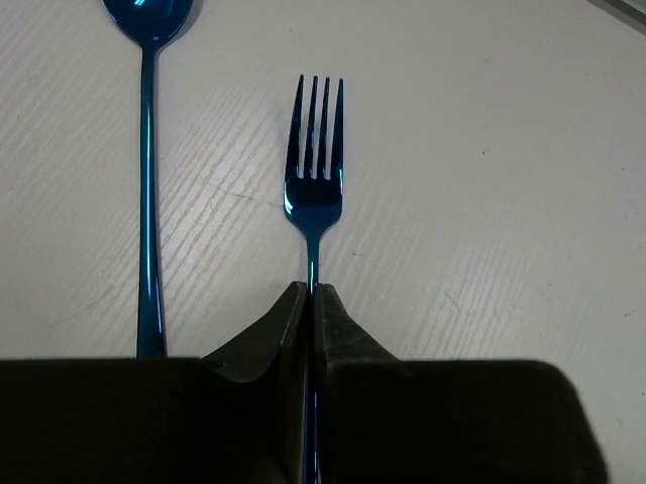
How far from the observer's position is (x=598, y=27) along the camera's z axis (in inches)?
7.79

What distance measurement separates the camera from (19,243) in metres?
0.135

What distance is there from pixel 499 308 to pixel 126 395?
15.4cm

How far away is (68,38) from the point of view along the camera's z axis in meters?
0.151

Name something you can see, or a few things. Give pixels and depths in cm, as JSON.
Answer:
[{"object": "fork", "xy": [315, 192], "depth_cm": 15.3}, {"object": "worktop", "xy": [486, 152], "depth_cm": 17.2}]

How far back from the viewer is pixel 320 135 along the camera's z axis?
156 millimetres

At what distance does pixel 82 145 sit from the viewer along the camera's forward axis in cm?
14.4

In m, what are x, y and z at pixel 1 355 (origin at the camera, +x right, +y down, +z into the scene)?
(-0.106, 0.035, 0.128)

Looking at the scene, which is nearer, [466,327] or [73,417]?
[73,417]

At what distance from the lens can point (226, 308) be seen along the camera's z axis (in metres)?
0.142

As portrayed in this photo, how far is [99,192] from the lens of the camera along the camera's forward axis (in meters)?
0.142

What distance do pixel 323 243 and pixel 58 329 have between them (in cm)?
9.6

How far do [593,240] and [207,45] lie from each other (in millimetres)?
184

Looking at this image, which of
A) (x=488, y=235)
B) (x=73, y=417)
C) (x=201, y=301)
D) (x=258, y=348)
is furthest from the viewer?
(x=488, y=235)

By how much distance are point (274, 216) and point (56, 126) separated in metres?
0.087

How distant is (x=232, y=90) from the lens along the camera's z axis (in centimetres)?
15.8

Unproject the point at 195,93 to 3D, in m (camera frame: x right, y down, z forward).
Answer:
(-0.052, -0.061, 0.155)

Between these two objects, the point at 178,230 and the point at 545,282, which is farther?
the point at 545,282
